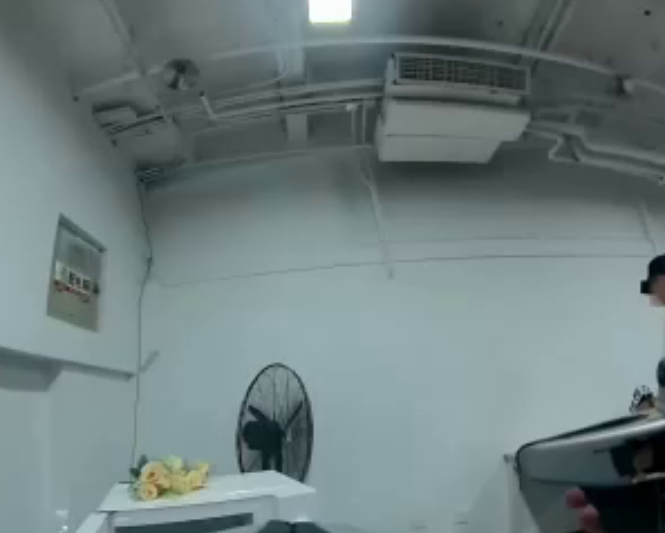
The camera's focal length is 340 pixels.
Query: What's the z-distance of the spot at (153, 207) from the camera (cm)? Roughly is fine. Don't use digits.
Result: Two hundred fifty-three centimetres
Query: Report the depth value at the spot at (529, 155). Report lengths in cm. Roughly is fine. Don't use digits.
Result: Two hundred ninety-two centimetres
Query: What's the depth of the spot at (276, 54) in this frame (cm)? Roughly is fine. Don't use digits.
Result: Two hundred two centimetres
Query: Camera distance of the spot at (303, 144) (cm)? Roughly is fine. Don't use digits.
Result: Two hundred seventy-three centimetres
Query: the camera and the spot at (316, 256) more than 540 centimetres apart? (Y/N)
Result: N
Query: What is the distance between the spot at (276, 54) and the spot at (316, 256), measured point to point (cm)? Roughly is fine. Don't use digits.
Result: One hundred thirty-two centimetres
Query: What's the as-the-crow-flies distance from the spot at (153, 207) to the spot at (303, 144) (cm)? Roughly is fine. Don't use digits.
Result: One hundred twenty-eight centimetres
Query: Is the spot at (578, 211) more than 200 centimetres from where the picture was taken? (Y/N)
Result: Y
